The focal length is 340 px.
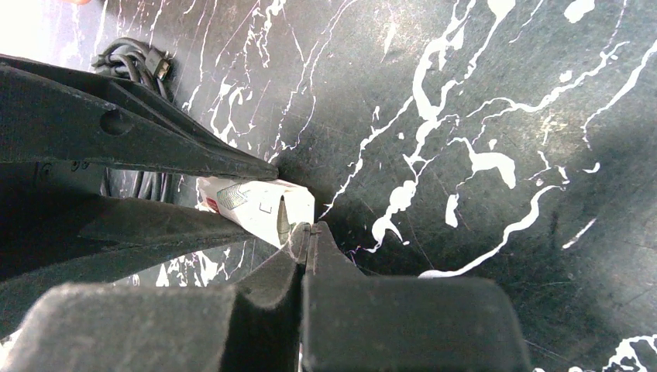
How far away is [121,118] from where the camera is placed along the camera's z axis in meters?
0.104

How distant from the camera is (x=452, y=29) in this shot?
114 millimetres

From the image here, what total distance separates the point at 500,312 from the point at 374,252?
106 millimetres

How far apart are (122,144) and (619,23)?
5.73 inches

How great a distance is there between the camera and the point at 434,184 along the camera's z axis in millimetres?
120

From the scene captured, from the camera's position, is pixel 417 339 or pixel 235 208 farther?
pixel 235 208

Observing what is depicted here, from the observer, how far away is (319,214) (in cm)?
15.5

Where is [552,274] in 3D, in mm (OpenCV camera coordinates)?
(66, 25, 99)

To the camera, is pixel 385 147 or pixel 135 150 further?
pixel 385 147

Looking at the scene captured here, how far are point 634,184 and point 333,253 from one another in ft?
0.271

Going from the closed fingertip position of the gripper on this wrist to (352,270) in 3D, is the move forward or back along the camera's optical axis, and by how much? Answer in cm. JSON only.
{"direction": "back", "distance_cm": 5.9}

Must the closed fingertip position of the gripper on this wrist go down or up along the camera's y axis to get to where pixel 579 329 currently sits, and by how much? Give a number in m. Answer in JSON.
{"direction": "down", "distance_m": 0.023}

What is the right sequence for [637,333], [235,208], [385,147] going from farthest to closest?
[235,208] > [385,147] > [637,333]

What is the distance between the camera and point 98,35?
32.4cm

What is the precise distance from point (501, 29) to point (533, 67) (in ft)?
0.053

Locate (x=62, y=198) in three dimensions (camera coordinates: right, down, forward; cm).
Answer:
(-10.6, 0.4, 13.2)

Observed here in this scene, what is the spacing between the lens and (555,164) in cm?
9.7

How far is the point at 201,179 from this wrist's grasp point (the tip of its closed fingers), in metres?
0.066

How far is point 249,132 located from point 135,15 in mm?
178

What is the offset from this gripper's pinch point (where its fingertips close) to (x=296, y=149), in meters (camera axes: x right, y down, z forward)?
(-0.008, -0.037, 0.013)

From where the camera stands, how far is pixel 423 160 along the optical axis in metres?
0.122

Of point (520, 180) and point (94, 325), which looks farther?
point (520, 180)

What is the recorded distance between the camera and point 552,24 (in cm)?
9.6

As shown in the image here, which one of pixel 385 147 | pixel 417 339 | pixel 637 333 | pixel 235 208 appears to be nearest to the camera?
pixel 417 339

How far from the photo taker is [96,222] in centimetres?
12.6

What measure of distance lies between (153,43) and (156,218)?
0.173 metres

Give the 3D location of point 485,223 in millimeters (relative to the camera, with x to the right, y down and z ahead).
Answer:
(51, 11, 110)
